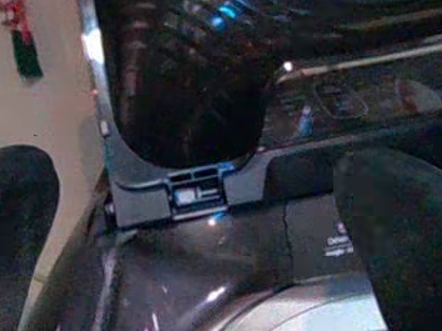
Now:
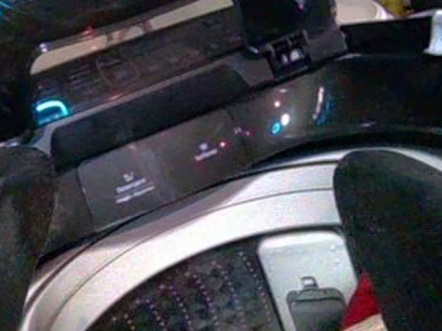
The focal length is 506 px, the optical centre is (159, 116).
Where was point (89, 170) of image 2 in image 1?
[298, 211]
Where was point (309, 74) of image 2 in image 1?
out of view
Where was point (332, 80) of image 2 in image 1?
out of view
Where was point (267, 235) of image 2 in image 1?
out of view
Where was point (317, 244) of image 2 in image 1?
out of view
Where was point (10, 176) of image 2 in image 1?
on the gripper
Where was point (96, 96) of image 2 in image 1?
[323, 128]
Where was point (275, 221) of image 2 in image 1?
out of view
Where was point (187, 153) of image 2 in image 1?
hidden
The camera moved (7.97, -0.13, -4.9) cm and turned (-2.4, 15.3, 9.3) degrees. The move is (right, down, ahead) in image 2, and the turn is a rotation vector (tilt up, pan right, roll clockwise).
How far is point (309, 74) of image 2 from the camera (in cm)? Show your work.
In image 1: out of view, so can't triangulate
Depth ~ 52.2 cm
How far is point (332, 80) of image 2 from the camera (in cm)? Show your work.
In image 1: out of view, so can't triangulate
Depth ~ 51.5 cm
